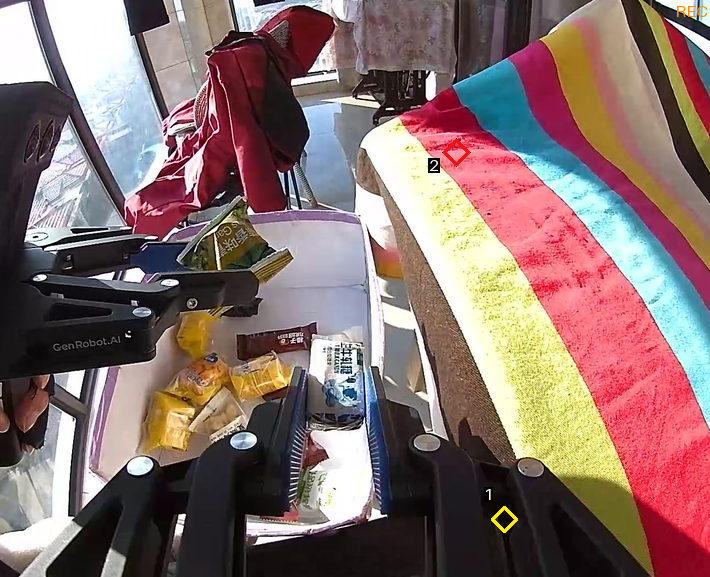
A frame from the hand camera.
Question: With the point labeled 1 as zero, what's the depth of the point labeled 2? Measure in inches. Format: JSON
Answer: {"value_in": 6.4}

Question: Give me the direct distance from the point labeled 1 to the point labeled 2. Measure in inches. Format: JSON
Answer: {"value_in": 9.0}

